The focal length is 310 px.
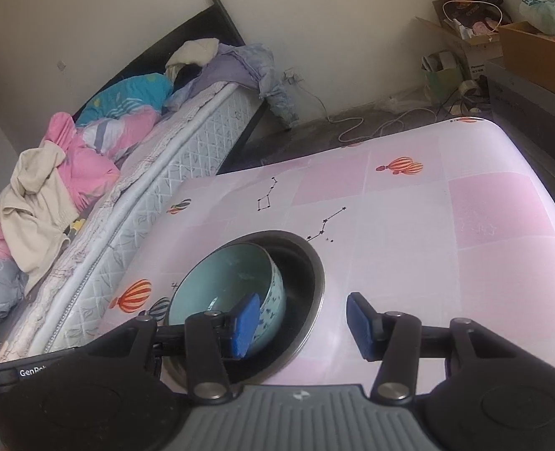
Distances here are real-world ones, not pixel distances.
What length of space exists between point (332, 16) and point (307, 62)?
306 millimetres

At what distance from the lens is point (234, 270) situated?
11.78 inches

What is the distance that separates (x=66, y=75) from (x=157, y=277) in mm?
2474

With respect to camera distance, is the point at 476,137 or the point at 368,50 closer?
the point at 476,137

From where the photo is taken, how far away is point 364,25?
132.5 centimetres

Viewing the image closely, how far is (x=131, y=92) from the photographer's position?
1.358 metres

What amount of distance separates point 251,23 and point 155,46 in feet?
2.047

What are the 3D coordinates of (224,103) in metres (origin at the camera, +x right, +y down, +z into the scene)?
(-0.239, -0.533, 1.285)

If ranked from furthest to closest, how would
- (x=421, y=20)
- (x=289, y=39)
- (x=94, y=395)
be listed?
1. (x=289, y=39)
2. (x=421, y=20)
3. (x=94, y=395)

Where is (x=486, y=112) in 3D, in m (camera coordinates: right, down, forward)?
(0.784, -0.435, 0.936)

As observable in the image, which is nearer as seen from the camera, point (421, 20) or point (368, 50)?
point (421, 20)

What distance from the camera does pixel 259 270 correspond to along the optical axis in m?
0.279

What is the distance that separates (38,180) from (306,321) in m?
0.992

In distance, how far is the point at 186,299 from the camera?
0.950ft

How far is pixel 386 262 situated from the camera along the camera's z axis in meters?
0.271

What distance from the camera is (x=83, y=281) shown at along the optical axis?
646 mm

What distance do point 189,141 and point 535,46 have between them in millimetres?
1075

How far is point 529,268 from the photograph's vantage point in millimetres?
187

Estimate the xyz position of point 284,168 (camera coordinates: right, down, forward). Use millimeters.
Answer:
(11, -93, 505)

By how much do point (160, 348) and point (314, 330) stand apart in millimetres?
194

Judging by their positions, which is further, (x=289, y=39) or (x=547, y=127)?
(x=289, y=39)

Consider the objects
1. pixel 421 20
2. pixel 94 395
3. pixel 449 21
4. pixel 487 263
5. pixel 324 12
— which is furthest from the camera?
pixel 324 12

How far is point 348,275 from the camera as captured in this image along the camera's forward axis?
11.15 inches
